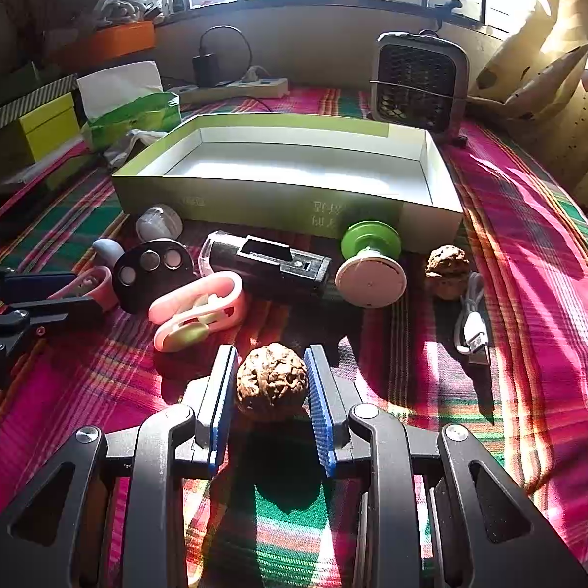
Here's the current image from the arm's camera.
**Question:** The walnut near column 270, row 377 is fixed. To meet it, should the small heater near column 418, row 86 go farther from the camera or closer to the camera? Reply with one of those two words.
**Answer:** closer

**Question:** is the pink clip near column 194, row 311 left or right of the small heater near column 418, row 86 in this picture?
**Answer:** left

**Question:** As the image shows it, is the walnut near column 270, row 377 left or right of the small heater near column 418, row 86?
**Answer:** left

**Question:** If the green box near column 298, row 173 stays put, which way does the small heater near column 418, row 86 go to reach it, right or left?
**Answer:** left

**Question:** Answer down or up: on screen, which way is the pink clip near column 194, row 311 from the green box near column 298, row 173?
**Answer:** down

